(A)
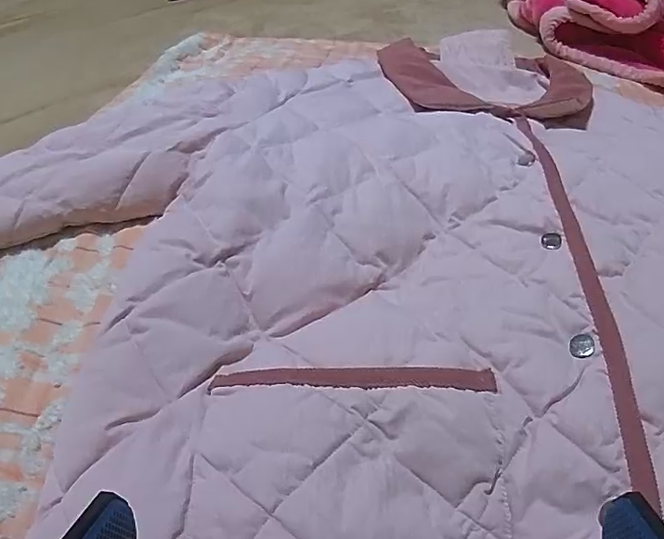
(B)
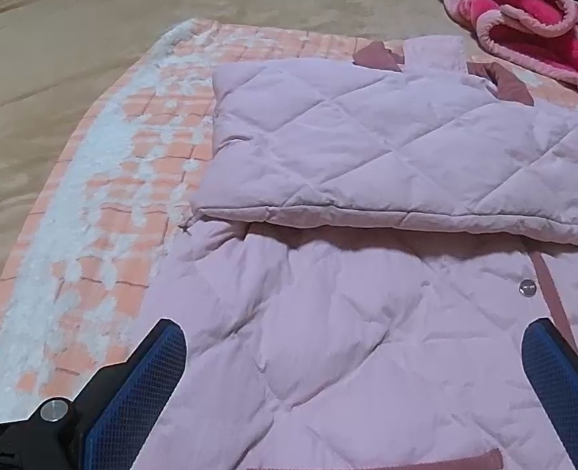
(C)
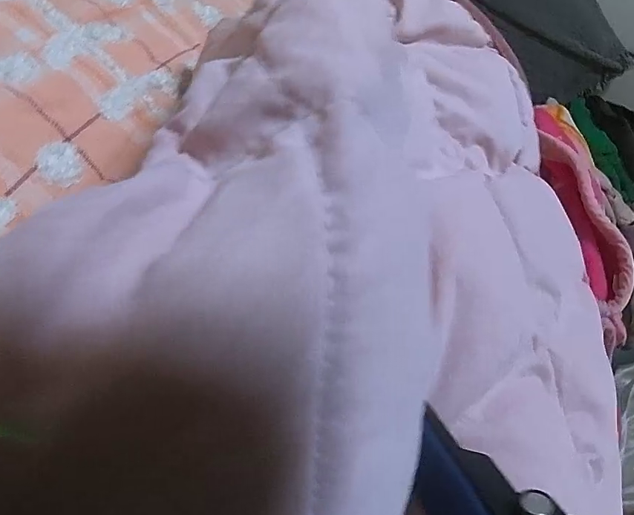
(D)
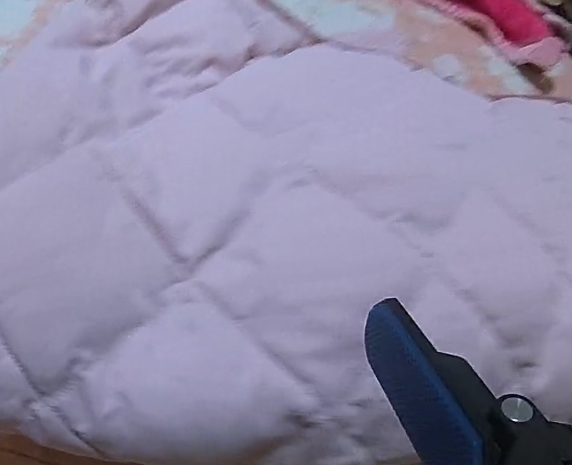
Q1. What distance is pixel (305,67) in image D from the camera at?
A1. 26.7 centimetres

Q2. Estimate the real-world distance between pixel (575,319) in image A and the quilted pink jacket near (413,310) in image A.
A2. 9.3 centimetres

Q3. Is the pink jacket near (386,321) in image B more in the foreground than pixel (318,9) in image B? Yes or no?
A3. yes

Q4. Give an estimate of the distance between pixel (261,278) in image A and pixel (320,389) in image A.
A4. 9.5 centimetres

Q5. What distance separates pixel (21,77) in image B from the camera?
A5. 53.3 centimetres

